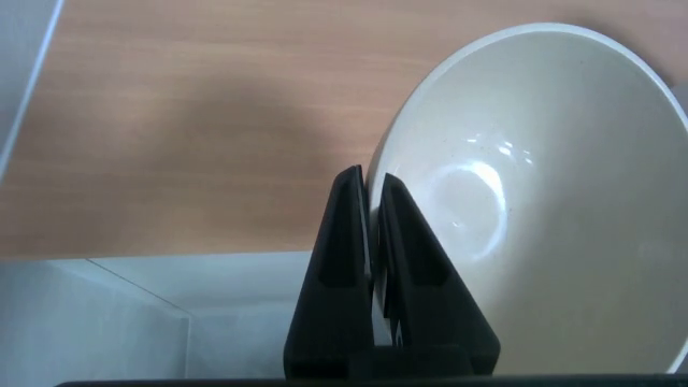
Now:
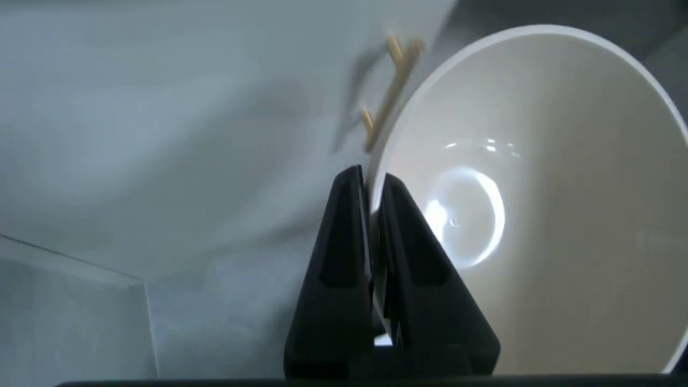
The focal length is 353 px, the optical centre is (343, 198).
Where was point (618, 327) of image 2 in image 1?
out of view
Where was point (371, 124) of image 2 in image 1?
hidden
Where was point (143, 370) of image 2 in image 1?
out of view
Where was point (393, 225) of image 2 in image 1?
on the gripper
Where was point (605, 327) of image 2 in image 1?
out of view
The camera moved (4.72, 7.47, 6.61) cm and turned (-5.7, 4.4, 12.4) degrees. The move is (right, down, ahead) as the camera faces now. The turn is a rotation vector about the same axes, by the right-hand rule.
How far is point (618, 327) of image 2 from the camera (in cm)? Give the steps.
In image 1: out of view, so can't triangulate
Depth by eye ~ 15.0 cm
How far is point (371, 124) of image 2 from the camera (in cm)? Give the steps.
In image 1: hidden, so can't triangulate
Depth by eye ~ 33.9 cm
